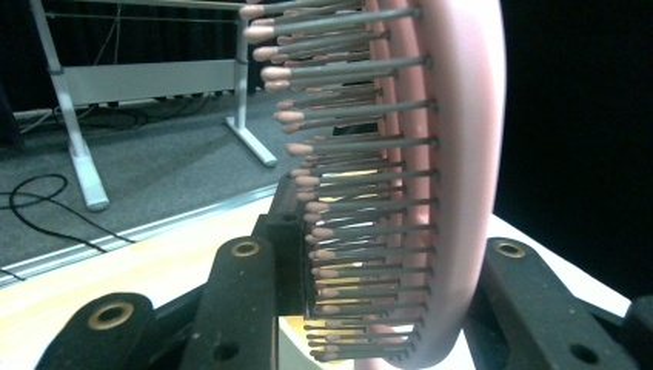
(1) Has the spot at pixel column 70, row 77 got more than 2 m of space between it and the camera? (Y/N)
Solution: N
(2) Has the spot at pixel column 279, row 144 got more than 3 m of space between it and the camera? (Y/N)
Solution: N
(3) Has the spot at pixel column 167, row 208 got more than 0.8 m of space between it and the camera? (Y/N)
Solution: Y
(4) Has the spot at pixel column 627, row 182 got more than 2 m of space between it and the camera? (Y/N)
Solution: N
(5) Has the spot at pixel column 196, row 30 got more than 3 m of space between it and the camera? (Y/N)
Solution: N
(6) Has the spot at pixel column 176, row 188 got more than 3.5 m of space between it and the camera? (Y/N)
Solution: N
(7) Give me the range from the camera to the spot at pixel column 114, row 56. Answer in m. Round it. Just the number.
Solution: 1.5
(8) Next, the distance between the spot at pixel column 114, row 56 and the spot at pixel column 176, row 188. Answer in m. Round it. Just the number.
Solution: 0.7
